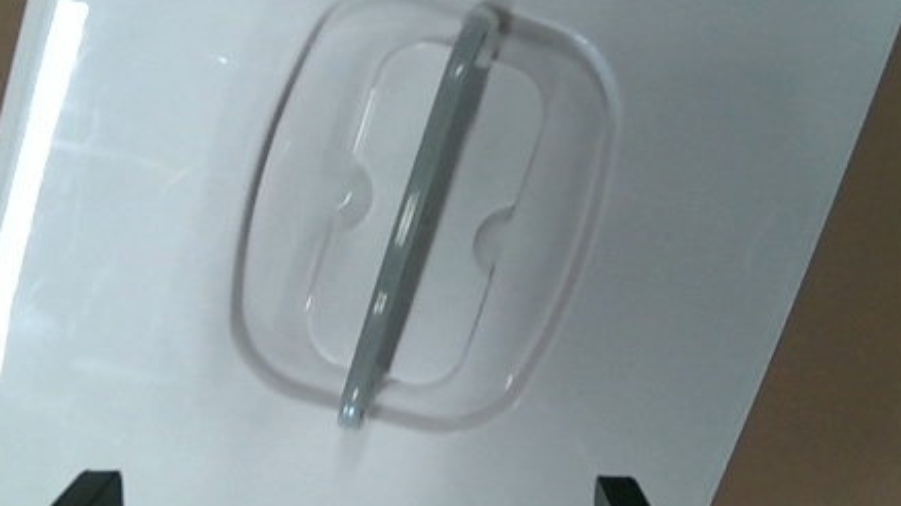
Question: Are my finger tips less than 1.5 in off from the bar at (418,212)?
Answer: Nope

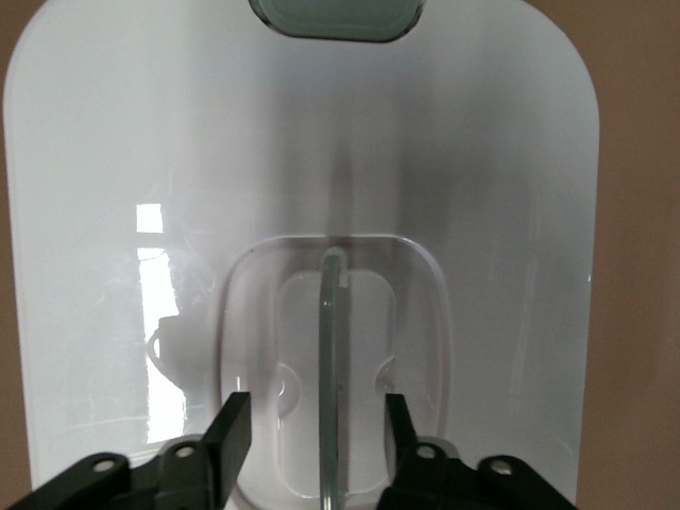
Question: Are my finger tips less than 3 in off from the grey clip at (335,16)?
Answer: Nope

